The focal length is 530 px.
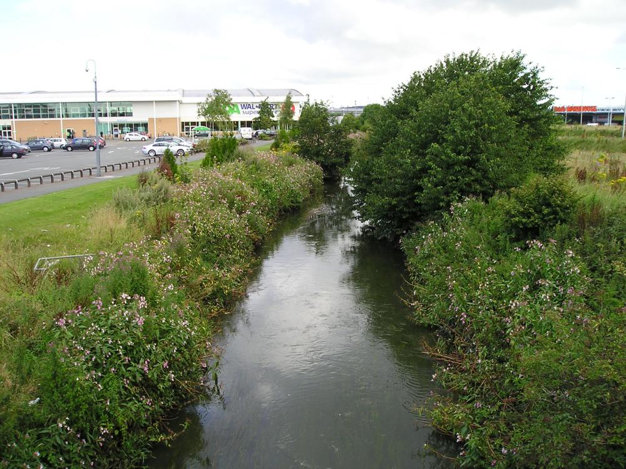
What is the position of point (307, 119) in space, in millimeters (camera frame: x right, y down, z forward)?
(-450, -8737, 40344)

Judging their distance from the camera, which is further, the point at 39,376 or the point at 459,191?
the point at 459,191

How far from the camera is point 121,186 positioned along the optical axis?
22.6 m

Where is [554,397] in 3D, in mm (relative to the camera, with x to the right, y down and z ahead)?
(2814, 1897, 6203)

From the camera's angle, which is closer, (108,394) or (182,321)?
(108,394)

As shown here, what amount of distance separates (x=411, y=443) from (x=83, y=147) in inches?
2202

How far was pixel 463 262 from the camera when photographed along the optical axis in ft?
39.1

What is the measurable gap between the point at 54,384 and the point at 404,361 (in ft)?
21.1

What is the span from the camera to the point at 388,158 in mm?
19422

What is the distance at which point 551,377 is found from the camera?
6.39 m

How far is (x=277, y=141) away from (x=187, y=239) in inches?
1202

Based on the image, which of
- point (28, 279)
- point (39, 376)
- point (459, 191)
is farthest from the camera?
point (459, 191)

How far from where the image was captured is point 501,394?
7812 millimetres

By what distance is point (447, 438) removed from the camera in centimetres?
810

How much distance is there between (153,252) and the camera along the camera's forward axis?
1204cm

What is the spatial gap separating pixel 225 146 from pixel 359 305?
688 inches

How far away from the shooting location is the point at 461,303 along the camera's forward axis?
10.4 metres

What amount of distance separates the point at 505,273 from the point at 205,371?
5.88 metres

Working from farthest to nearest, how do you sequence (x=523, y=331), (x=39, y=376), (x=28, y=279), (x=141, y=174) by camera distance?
(x=141, y=174) > (x=28, y=279) > (x=523, y=331) > (x=39, y=376)

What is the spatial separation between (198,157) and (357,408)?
36.0 m

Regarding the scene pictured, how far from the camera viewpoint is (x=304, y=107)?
1699 inches

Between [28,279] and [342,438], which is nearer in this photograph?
[342,438]

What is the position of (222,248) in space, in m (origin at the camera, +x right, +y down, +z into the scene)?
(-2.67, 0.42, 15.72)
